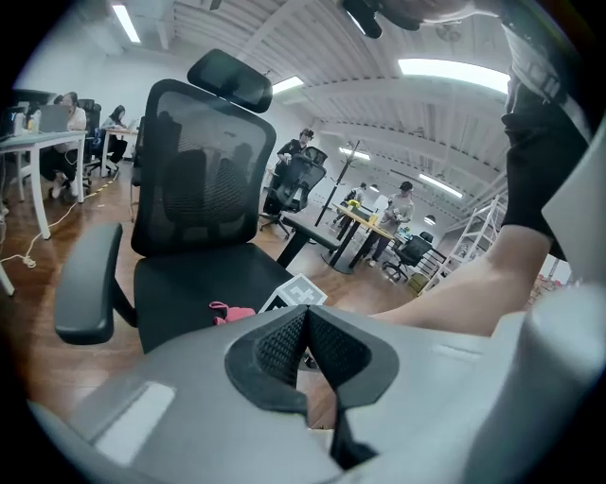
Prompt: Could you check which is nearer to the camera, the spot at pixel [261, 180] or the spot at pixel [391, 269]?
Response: the spot at pixel [261, 180]

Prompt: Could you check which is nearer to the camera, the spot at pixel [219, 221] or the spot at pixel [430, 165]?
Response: the spot at pixel [219, 221]

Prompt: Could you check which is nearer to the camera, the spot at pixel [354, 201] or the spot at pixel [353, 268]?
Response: the spot at pixel [354, 201]

